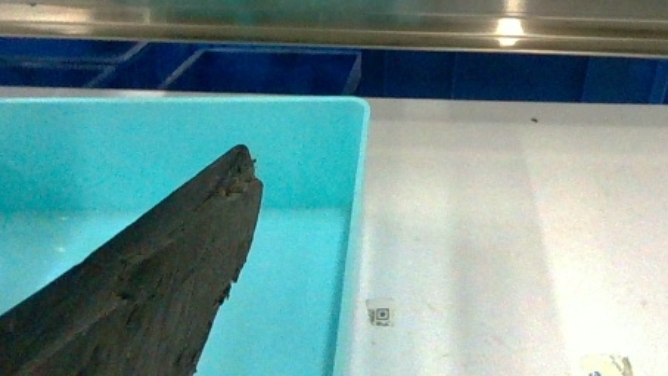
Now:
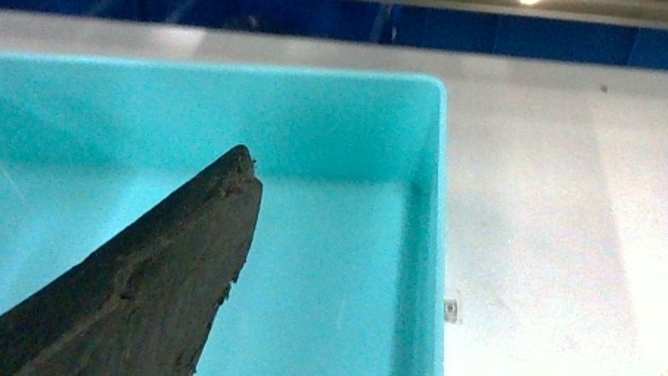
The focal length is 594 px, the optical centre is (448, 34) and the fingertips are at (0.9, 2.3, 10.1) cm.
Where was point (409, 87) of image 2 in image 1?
[335, 108]
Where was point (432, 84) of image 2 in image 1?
[358, 103]
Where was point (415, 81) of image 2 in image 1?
[342, 102]
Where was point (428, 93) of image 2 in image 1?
[353, 112]
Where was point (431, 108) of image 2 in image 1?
[354, 126]
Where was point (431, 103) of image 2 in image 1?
[355, 122]
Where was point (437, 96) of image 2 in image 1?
[361, 114]
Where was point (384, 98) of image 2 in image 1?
[315, 120]
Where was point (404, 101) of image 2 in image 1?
[334, 121]
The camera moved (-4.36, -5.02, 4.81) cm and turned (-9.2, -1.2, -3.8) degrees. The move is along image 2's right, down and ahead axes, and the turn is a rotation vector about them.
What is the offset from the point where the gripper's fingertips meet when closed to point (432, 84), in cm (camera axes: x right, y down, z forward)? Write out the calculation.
Same point in image 1: (358, 103)
Lens distortion: small
Corrected for the turn = (358, 103) rotated by (9.2, 1.2, 3.8) degrees = (370, 2)
Disparity in y = 2 - 84 = -82 px
Pixels from centre = 2 - 34 = -32 px
Depth = (focal length * move down - pixels from centre * move ahead) / disparity = (594 * (-5.02) - (-32) * 4.81) / (-82) = (-2981.88 - (-153.92)) / (-82) = -2827.96 / (-82) = 34.5 cm
Right of the camera = (x - centre x) * depth / focal length = (432 - 448) * 34.5 / 594 = -0.9 cm
Down from the camera = (y - centre y) * depth / focal length = (84 - 34) * 34.5 / 594 = 2.9 cm
Offset = (right, down, depth) - fingertips = (-0.9, 2.9, 34.5) - (0.9, 2.3, 10.1) = (-1.8, 0.6, 24.4) cm
Between the fingers? no
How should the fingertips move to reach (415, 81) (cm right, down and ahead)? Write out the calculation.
Same point in image 1: (342, 102)
Lens distortion: small
Corrected for the turn = (342, 102) rotated by (9.2, 1.2, 3.8) degrees = (354, 0)
Disparity in y = 0 - 81 = -81 px
Pixels from centre = 0 - 34 = -34 px
Depth = (focal length * move down - pixels from centre * move ahead) / disparity = (594 * (-5.02) - (-34) * 4.81) / (-81) = (-2981.88 - (-163.54)) / (-81) = -2818.34 / (-81) = 34.8 cm
Right of the camera = (x - centre x) * depth / focal length = (415 - 448) * 34.8 / 594 = -1.9 cm
Down from the camera = (y - centre y) * depth / focal length = (81 - 34) * 34.8 / 594 = 2.8 cm
Offset = (right, down, depth) - fingertips = (-1.9, 2.8, 34.8) - (0.9, 2.3, 10.1) = (-2.8, 0.5, 24.7) cm
Between the fingers? no
